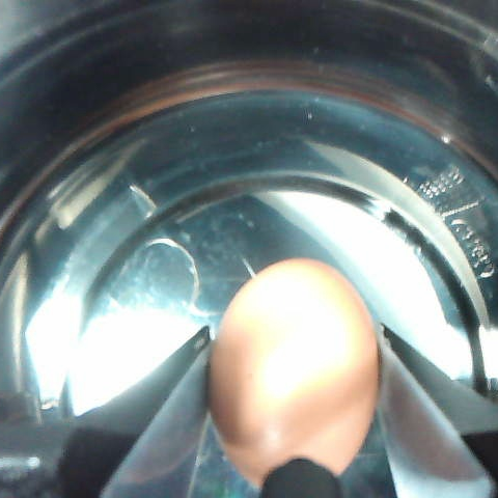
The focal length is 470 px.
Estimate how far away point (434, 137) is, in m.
0.145
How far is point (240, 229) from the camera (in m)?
0.184
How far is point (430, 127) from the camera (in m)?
0.143
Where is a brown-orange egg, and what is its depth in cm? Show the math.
Location: (295, 354)
Edge pixels: (209, 385), (378, 354)
Span in the image = √((378 − 209)² + (385 − 354)²) = 172 px
True span ≈ 4.4 cm
Distance from the camera = focal length × true span ÷ span in the image = 470 × 4.4 ÷ 172 = 12.0 cm
